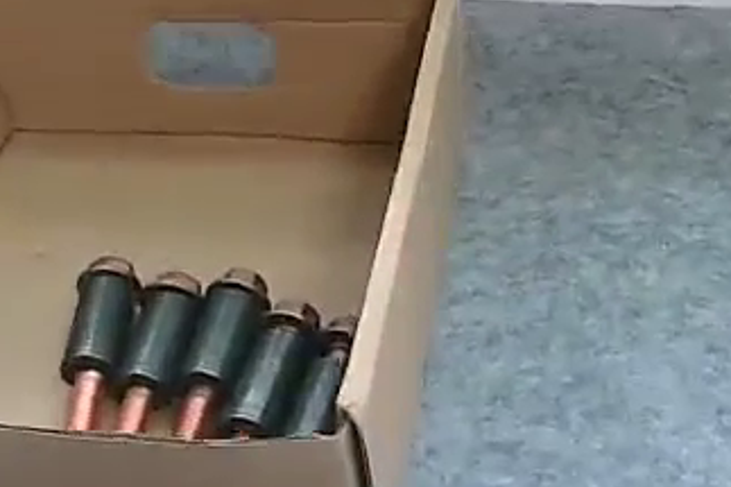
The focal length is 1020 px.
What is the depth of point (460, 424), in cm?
29.8
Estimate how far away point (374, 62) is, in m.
0.360
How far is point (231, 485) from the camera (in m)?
0.237
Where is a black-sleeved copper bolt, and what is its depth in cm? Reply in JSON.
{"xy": [105, 286], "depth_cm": 32.2}
